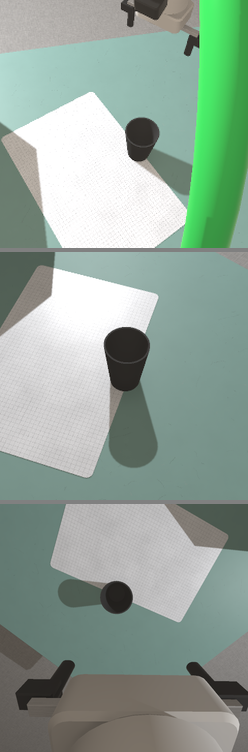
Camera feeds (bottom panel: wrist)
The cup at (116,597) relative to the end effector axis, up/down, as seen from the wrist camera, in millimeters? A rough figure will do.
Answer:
15 up
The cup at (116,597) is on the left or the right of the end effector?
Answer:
left
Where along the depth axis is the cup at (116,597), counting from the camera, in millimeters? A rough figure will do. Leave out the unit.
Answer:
471
